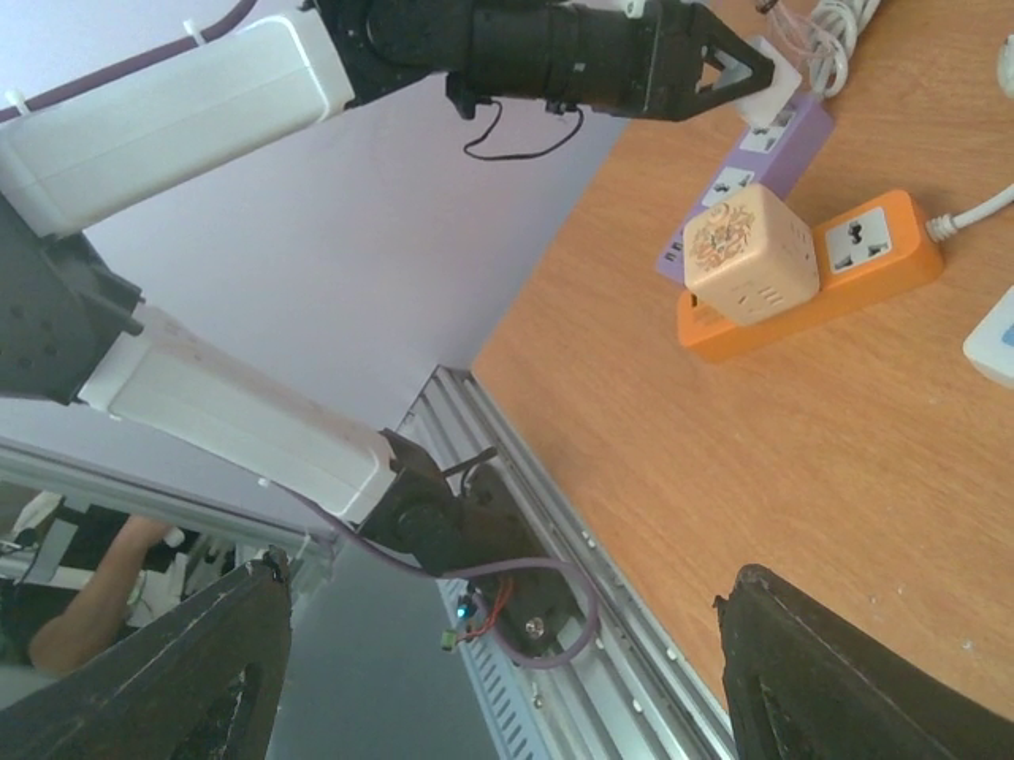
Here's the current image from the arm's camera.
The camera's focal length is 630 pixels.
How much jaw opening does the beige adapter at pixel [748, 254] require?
0.079m

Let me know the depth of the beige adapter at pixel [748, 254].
0.340m

